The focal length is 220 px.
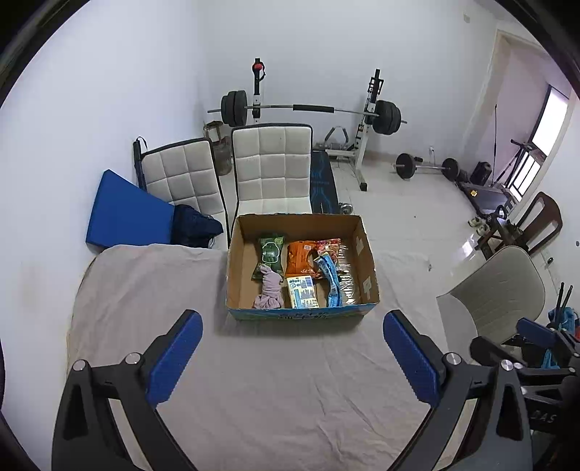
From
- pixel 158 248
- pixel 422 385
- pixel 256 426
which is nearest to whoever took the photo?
pixel 422 385

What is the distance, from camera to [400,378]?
449mm

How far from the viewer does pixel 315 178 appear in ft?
5.224

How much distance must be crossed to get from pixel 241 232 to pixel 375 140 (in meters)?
1.926

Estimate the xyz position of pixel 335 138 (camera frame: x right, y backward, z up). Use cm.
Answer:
(38.6, -185.6, 98.6)

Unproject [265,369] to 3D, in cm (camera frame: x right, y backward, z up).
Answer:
(-6.3, -45.2, -27.9)

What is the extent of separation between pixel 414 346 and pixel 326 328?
1.522 ft

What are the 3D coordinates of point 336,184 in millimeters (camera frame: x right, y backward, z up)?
(360, -1823, 525)

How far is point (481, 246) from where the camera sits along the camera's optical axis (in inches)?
60.25

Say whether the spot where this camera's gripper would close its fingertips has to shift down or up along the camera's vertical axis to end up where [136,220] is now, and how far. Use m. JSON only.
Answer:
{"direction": "up", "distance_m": 0.130}

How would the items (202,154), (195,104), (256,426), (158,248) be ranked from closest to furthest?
(256,426)
(158,248)
(202,154)
(195,104)

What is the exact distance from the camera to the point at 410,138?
1.881 metres

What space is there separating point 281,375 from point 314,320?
157 millimetres

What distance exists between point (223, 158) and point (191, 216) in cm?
97.7

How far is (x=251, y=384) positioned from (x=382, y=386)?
31.4cm

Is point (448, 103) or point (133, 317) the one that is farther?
point (448, 103)

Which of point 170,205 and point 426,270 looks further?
point 170,205

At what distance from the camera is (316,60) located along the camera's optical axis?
1.267 metres

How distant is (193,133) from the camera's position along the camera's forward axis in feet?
4.128

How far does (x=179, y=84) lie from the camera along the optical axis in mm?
918

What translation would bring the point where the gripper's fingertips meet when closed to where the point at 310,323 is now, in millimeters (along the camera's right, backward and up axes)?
(41, -389, -152)

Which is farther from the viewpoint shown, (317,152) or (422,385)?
(317,152)

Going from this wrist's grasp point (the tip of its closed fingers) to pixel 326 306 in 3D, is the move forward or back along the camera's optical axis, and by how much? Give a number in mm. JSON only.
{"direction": "forward", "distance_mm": 381}

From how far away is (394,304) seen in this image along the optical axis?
0.556m

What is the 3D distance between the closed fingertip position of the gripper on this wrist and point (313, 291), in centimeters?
38.5

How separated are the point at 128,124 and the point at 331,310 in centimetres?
94.1

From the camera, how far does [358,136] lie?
173.6cm
